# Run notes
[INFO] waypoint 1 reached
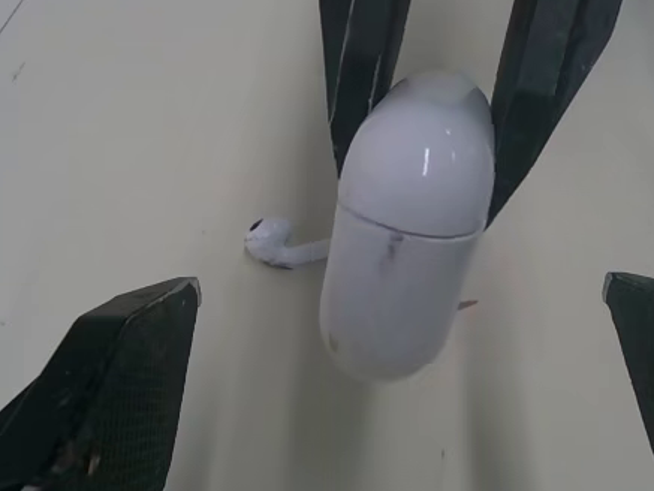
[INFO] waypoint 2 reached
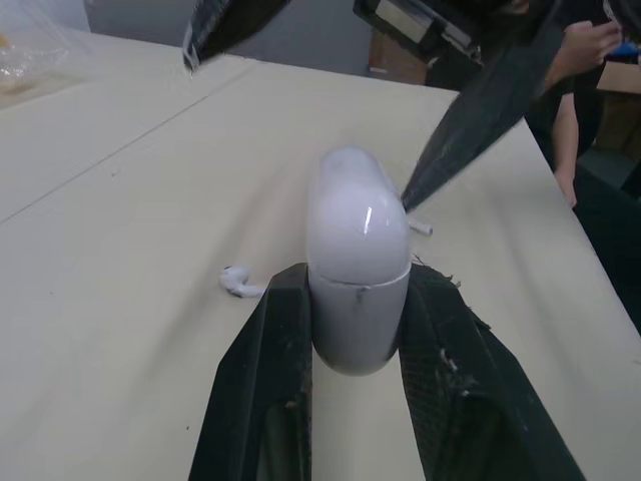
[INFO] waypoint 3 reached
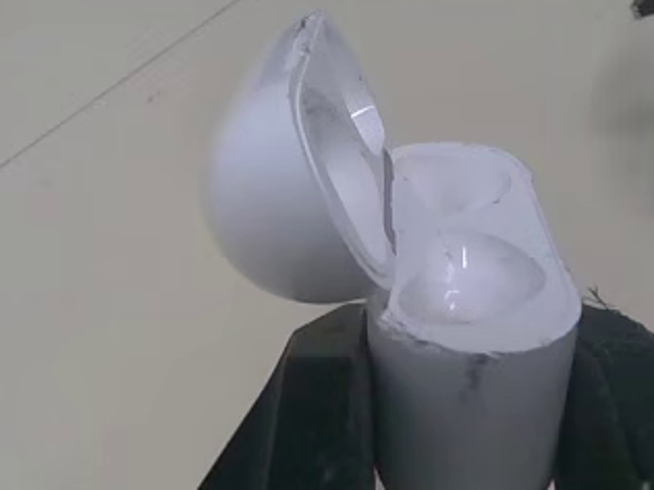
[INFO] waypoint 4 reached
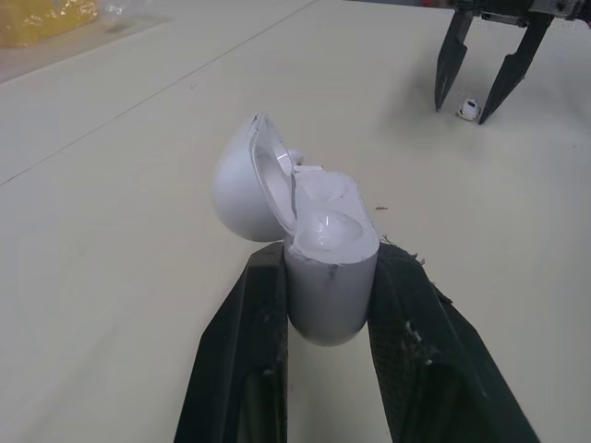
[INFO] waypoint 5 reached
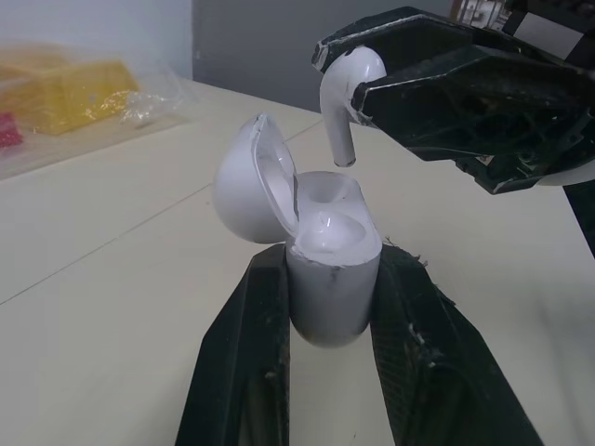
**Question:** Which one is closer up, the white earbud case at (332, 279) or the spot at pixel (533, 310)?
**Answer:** white earbud case at (332, 279)

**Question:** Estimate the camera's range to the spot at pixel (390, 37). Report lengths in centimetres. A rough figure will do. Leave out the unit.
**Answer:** 9

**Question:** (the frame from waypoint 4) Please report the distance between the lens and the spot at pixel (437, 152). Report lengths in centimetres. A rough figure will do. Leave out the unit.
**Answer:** 25

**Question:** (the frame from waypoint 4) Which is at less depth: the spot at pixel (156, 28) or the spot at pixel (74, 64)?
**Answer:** spot at pixel (74, 64)

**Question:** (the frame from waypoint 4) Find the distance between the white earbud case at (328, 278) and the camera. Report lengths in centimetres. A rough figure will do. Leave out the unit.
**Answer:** 7

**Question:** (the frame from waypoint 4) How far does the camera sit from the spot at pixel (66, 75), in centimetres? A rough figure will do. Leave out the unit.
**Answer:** 38

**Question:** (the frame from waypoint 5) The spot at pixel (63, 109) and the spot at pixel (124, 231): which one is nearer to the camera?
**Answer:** spot at pixel (124, 231)

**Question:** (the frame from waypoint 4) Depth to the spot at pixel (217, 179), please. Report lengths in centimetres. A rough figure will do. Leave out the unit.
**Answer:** 8

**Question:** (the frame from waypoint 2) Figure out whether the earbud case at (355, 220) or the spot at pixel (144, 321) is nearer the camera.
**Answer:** earbud case at (355, 220)

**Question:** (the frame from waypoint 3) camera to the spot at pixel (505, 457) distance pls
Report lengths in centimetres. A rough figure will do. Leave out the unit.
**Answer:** 8

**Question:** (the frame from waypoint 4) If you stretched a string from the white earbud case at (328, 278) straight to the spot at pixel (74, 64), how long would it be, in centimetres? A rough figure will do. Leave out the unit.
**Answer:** 46

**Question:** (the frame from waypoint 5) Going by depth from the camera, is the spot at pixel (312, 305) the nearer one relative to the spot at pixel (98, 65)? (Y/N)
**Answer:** Y

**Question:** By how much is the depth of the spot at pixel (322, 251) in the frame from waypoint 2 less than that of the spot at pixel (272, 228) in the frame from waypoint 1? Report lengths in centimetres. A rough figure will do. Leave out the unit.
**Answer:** 13

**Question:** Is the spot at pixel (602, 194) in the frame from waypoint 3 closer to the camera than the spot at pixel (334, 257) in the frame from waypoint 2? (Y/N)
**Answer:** N

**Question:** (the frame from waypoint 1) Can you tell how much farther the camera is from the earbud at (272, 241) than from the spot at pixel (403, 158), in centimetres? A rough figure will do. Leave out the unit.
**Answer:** 12

